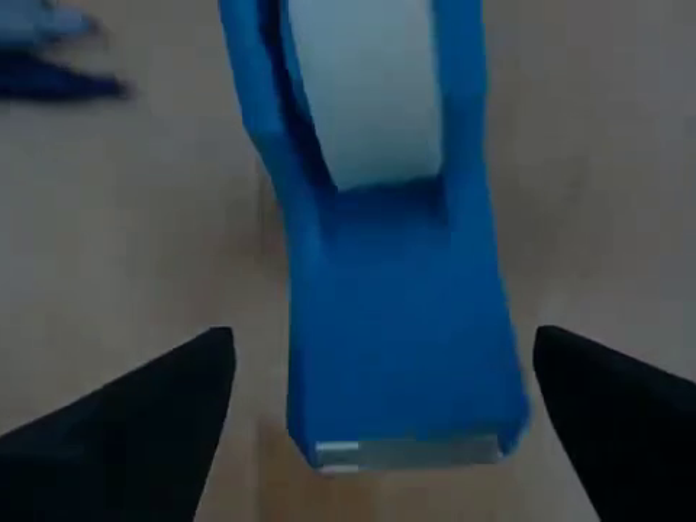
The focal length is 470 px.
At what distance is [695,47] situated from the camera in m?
0.121

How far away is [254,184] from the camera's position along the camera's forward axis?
0.141 metres

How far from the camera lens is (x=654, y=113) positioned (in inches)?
4.97

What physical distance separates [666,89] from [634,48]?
0.014m

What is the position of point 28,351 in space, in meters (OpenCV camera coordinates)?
(-0.116, 0.033, 0.166)

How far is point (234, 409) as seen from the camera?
0.541 feet

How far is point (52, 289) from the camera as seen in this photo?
15.8 cm

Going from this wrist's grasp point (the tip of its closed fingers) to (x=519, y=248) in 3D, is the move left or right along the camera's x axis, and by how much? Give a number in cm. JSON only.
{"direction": "right", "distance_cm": 4.2}

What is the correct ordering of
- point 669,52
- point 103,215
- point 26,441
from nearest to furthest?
1. point 26,441
2. point 669,52
3. point 103,215

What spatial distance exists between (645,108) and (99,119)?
0.156m

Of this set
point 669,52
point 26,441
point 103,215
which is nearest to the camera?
point 26,441

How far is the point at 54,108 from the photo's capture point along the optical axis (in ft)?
0.461

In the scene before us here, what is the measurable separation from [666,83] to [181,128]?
5.29 inches

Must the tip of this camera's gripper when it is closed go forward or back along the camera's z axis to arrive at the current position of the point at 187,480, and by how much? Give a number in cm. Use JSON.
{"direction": "back", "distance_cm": 3.1}

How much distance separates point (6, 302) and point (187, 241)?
0.240 ft

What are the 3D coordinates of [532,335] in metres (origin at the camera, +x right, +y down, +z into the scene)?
(0.057, 0.023, 0.146)

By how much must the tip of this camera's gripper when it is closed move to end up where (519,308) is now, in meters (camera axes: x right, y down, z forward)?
(0.044, -0.005, 0.035)

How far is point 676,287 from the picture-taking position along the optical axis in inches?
5.45

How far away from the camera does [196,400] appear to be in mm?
80

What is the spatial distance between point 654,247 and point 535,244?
3.3 cm

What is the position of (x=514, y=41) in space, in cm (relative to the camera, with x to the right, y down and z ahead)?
(4.4, -5.8, 12.4)

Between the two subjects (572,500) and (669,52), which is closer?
(669,52)

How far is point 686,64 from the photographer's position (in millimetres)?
122

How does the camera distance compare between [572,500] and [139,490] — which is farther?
[572,500]

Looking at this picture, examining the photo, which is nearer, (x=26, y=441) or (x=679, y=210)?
(x=26, y=441)

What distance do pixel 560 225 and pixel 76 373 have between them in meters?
0.171

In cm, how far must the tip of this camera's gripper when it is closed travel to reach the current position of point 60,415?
6.7
